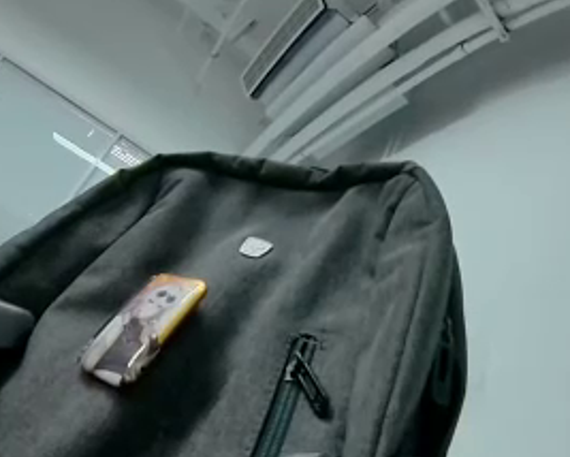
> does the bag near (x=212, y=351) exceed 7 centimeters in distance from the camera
Yes
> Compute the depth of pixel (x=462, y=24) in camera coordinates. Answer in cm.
120.5
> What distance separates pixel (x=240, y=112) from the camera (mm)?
2840
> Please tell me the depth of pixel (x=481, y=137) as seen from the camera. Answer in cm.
127.3
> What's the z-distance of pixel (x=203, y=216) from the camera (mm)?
230
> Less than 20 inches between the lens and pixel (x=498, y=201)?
No
